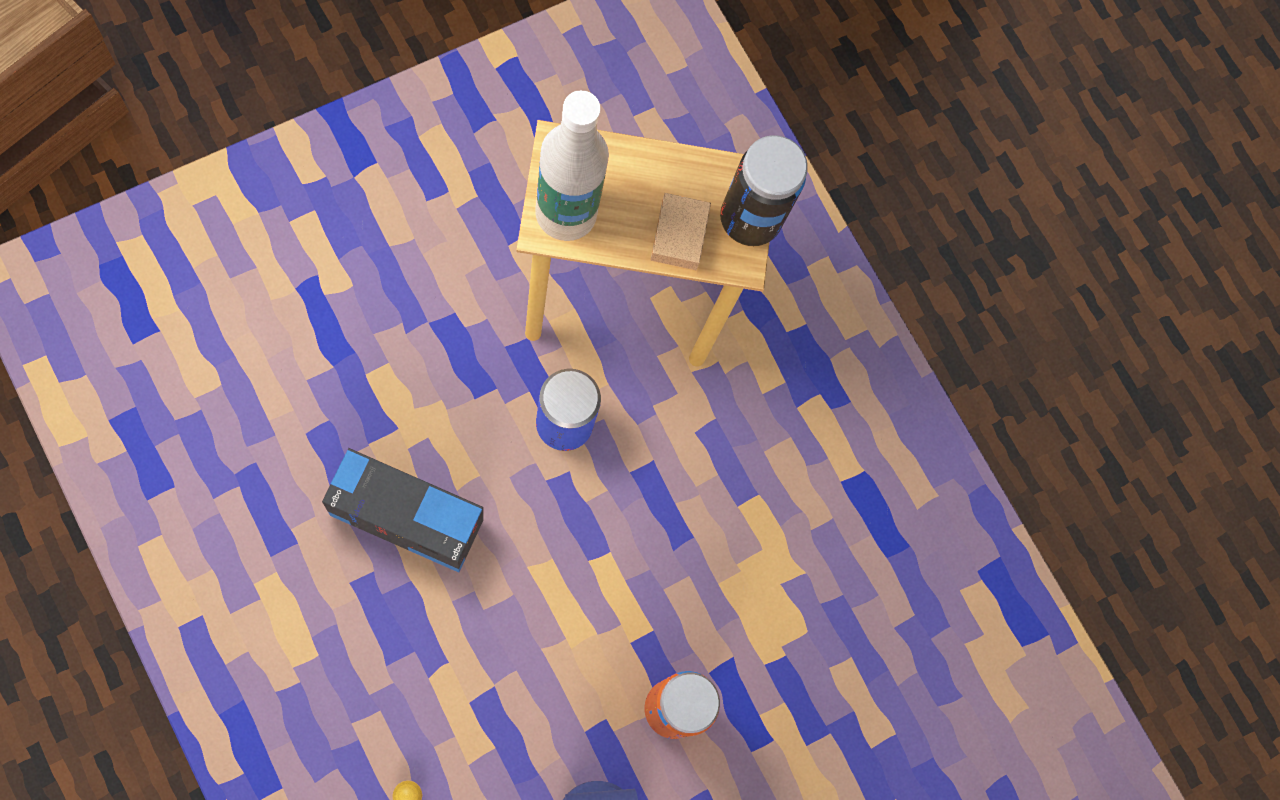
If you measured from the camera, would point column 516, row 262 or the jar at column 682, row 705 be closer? The jar at column 682, row 705
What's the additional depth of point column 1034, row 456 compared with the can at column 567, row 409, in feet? 3.1 feet
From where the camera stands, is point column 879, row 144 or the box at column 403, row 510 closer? The box at column 403, row 510
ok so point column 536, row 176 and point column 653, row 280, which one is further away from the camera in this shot Point column 653, row 280
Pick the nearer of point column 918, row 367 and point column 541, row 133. Point column 541, row 133
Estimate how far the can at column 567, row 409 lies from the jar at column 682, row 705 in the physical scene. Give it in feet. 1.1 feet
